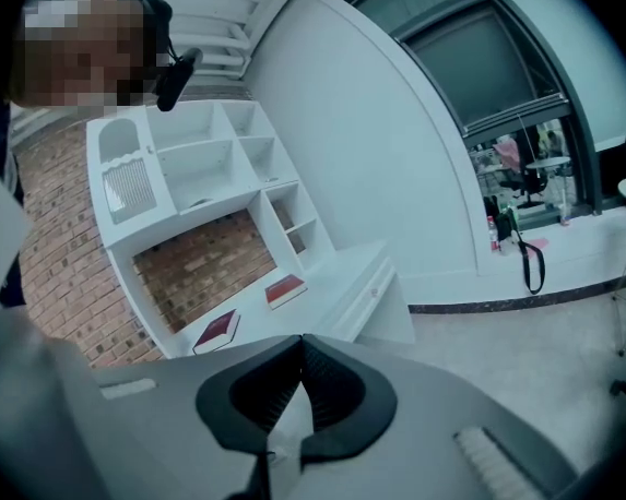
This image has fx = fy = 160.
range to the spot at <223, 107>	717 mm
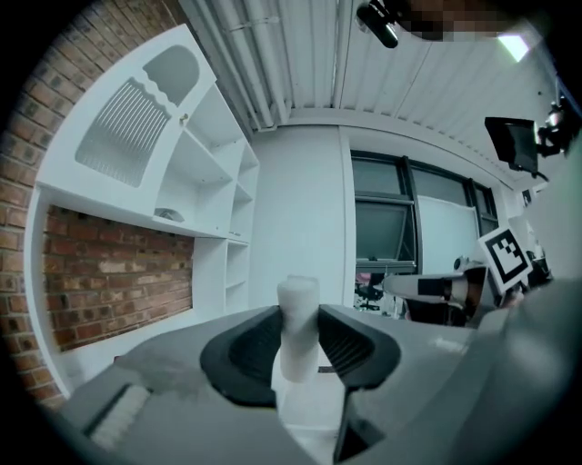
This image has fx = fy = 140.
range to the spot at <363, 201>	1494 mm
